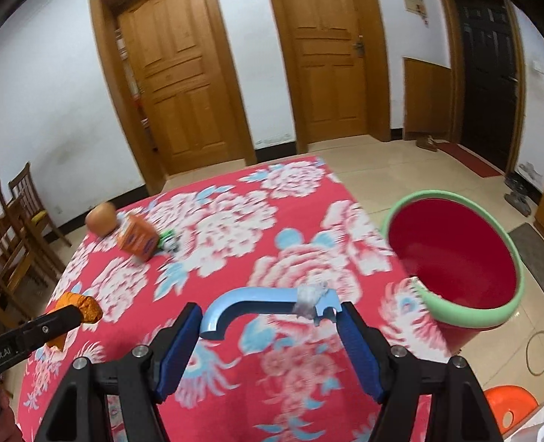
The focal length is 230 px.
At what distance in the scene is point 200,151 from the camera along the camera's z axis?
6.540ft

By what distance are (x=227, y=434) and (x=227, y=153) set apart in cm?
209.0

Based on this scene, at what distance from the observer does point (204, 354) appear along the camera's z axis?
172 mm

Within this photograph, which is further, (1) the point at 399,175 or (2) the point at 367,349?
(1) the point at 399,175

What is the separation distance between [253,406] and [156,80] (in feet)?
7.297

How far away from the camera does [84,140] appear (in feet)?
4.488

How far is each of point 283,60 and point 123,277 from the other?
178.8 cm

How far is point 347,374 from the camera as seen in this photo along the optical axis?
0.141m

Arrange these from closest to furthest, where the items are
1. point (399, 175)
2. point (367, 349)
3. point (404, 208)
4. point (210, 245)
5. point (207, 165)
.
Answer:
1. point (367, 349)
2. point (210, 245)
3. point (404, 208)
4. point (399, 175)
5. point (207, 165)

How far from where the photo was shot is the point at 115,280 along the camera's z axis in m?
0.269

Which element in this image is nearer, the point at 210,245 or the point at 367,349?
the point at 367,349

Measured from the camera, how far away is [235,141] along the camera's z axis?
194.9cm

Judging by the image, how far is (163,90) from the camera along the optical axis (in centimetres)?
162.4

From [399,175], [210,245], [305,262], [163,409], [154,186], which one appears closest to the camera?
[163,409]

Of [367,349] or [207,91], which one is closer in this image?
[367,349]

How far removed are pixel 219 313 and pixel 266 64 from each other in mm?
1824

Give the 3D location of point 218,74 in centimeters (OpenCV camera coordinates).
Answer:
(-42.6, -122.0, 157.9)

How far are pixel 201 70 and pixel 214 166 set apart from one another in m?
0.897

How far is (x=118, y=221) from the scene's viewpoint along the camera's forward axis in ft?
1.354

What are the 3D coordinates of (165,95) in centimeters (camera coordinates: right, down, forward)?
(-92.0, -113.3, 165.6)

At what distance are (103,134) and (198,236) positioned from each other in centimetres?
184.1

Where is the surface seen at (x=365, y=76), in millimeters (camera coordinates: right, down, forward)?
(912, -1458, 1814)

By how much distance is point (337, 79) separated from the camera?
5.916 ft
